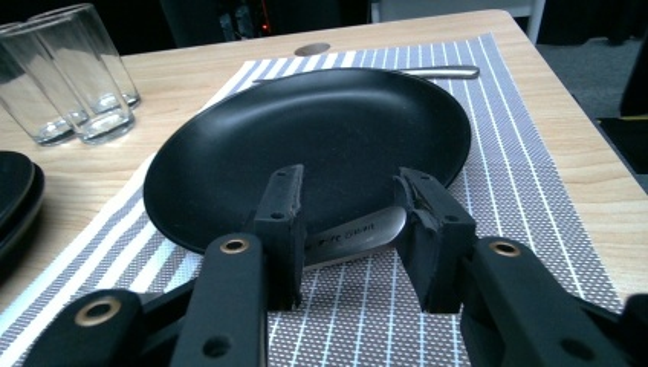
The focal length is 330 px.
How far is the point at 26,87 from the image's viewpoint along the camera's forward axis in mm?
318

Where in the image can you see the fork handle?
[355, 233]

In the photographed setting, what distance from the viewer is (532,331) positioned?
4.9 cm

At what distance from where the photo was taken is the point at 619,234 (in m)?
0.156

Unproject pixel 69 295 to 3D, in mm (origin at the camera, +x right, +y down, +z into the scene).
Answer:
(-144, 64, 187)

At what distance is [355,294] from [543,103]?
21.4 centimetres

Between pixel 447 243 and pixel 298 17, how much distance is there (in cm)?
197.0

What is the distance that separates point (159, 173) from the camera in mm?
223

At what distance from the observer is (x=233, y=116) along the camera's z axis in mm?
287

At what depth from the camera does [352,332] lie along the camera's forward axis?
0.143 metres

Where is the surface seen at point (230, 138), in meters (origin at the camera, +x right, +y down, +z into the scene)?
(-0.076, -0.037, 0.272)

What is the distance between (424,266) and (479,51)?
0.341m

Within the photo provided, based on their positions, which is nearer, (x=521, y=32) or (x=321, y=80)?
(x=321, y=80)

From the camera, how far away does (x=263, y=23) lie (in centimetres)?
195.0

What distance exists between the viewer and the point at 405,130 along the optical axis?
231 mm

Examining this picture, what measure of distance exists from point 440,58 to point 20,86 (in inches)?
16.39

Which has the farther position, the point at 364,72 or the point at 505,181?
the point at 364,72

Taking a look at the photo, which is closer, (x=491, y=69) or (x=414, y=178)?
(x=414, y=178)
